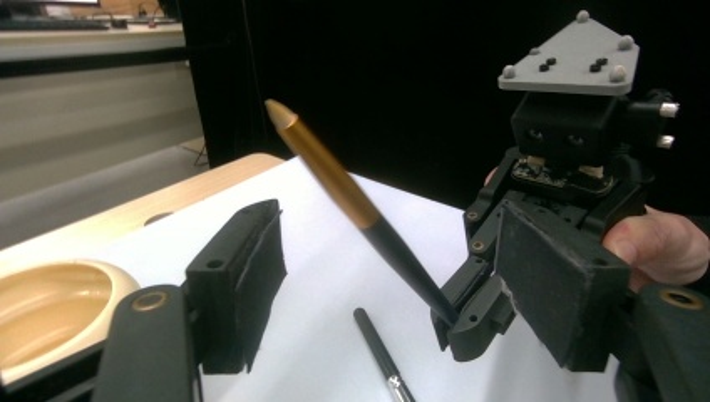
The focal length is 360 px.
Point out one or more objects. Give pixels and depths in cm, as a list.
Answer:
- brush (352, 201): 8.9 cm

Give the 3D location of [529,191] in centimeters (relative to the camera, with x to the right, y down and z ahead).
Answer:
(9.4, -0.5, 19.5)

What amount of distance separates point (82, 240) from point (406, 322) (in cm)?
38.7

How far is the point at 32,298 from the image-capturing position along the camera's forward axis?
0.731 ft

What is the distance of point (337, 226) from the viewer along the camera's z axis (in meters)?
0.457

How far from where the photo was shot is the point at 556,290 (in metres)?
0.076

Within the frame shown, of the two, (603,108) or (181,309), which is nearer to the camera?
(181,309)

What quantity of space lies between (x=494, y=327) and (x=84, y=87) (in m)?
1.623

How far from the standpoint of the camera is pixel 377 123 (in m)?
1.134

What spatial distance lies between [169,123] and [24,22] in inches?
22.18

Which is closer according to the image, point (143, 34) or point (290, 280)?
point (290, 280)

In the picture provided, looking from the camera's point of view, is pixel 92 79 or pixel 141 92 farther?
pixel 141 92

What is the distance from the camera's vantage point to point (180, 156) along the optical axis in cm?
201.2

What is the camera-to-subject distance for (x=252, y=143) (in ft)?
5.066

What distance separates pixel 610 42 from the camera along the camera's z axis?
16.8 centimetres

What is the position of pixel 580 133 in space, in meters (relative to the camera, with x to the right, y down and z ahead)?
(0.101, -0.031, 0.162)

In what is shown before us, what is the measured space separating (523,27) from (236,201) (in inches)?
29.24

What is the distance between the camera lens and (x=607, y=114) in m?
0.155
